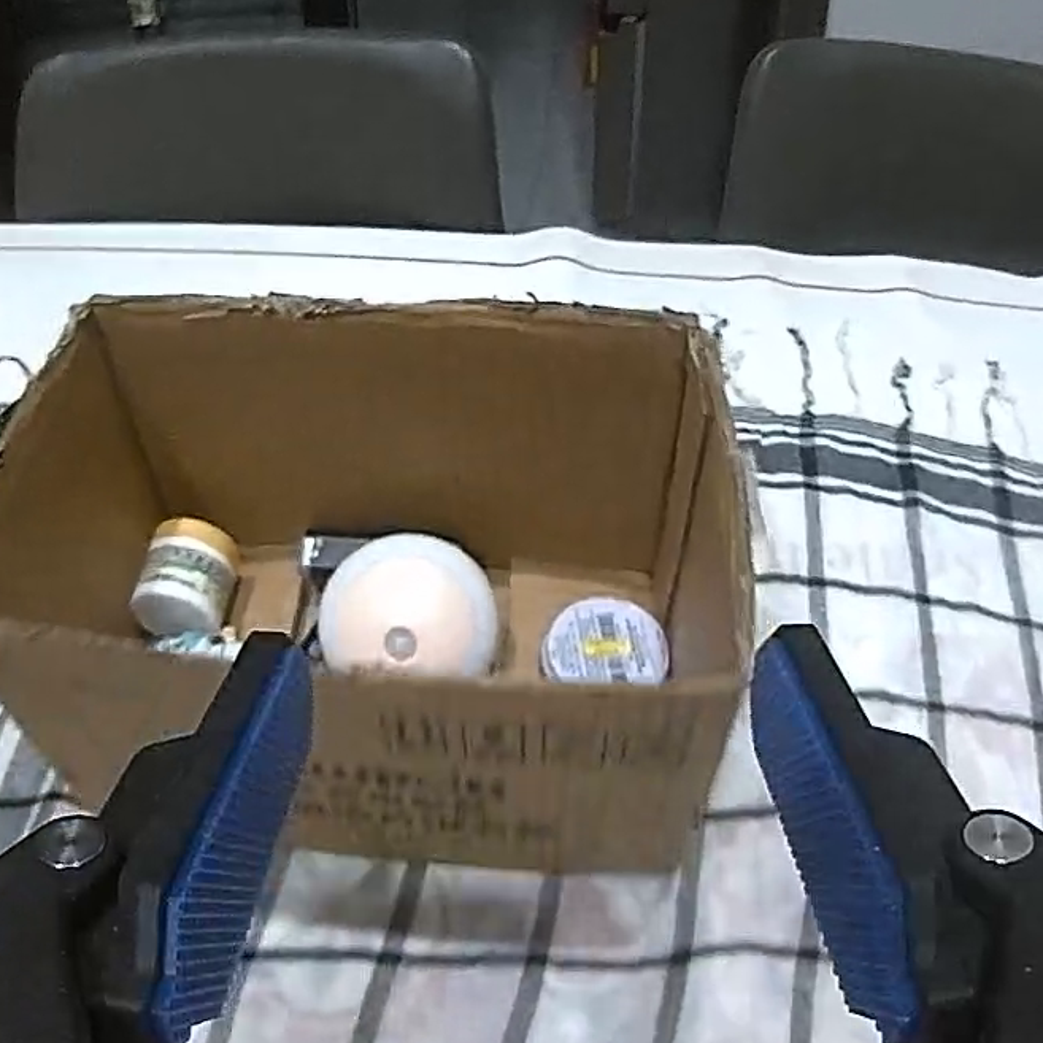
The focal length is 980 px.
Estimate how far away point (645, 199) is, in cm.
183.4
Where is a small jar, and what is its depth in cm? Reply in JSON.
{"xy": [184, 577], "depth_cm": 37.3}
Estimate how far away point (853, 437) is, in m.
0.50
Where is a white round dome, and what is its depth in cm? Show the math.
Pixel: (407, 604)
Edges: (322, 599), (499, 609)
Size in the image = √((499 - 322)² + (609 - 599)²) = 177 px
True size ≈ 6.6 cm
Distance from the camera = focal length × true size / size in the image = 980 × 6.6 / 177 = 36.5 cm
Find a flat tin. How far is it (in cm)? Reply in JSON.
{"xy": [605, 640], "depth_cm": 37.3}
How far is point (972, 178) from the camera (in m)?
0.63
